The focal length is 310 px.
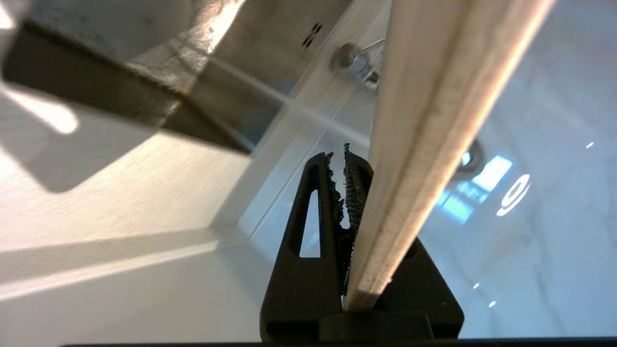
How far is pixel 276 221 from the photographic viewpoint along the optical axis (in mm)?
650

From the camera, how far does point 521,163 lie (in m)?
0.547

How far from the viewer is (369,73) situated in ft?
1.888

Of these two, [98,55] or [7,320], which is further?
[98,55]

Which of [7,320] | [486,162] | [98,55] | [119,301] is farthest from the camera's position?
[486,162]

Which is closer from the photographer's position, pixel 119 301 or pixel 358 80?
pixel 119 301

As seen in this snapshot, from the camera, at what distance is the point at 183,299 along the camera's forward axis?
1.323ft

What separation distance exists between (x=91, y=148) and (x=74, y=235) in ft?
0.384

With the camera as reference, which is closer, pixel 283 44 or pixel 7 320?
pixel 7 320

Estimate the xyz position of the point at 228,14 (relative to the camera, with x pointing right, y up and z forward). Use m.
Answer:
(-0.154, 0.308, 0.584)

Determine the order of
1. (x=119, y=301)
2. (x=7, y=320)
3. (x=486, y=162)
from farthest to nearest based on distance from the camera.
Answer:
(x=486, y=162)
(x=119, y=301)
(x=7, y=320)

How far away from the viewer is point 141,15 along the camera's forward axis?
46.4cm

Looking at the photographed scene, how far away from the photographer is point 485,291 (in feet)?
1.769

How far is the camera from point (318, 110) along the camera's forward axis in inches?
25.85

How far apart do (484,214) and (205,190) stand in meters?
0.488

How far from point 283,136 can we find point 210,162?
18.3cm

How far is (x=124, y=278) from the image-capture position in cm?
37.1

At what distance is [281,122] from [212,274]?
0.955 ft

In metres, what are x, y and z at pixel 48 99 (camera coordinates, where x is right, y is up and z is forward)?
(-0.210, 0.061, 0.245)

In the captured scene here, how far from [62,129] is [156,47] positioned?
11.76 inches

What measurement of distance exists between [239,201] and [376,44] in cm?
42.7

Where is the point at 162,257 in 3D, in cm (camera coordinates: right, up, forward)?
(-21.0, -11.7, 44.0)

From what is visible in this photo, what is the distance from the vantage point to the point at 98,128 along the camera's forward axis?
0.293 metres
